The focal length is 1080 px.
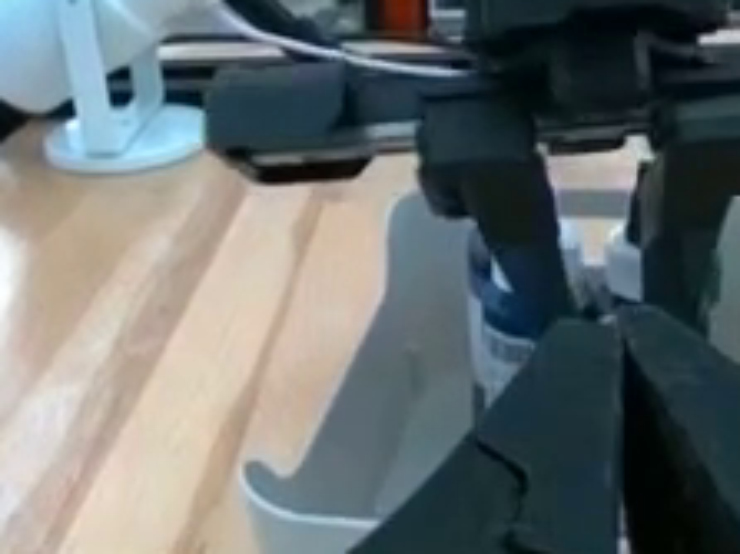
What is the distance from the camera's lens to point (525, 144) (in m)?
0.242

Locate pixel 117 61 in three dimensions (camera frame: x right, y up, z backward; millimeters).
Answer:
(-149, 130, -659)

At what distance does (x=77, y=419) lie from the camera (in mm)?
438

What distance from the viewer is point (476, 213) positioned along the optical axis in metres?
0.249

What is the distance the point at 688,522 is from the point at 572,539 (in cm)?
1.7

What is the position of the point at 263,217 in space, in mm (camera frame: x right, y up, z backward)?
(-55, 33, -593)

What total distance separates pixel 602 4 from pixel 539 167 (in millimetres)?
48

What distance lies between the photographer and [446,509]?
0.067m

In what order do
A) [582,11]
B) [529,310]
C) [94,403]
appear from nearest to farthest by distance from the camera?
[582,11]
[529,310]
[94,403]

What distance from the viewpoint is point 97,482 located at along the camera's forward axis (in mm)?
403

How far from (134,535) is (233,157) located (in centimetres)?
17.4

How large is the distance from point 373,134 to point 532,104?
38mm

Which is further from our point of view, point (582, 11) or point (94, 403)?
point (94, 403)

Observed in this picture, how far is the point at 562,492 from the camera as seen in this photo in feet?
0.221

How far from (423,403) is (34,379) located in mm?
165

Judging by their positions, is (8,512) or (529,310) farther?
(8,512)

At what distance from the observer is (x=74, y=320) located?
509mm

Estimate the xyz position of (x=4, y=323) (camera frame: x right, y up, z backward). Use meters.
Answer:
(-0.161, -0.019, -0.512)

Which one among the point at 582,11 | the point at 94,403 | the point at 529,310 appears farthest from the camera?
the point at 94,403

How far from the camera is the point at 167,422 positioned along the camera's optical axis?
1.410 feet

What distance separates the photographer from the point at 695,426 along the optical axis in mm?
75
